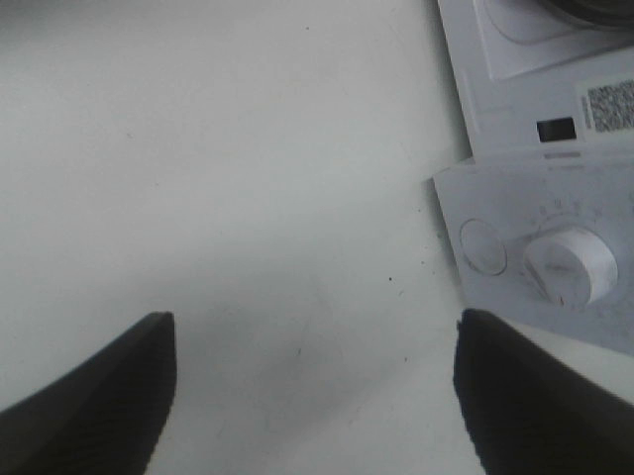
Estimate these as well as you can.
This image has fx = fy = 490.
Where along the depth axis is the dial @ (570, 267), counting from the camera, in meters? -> Close to 0.221 m.
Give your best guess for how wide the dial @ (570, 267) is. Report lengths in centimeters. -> Somewhere near 3.4 cm.
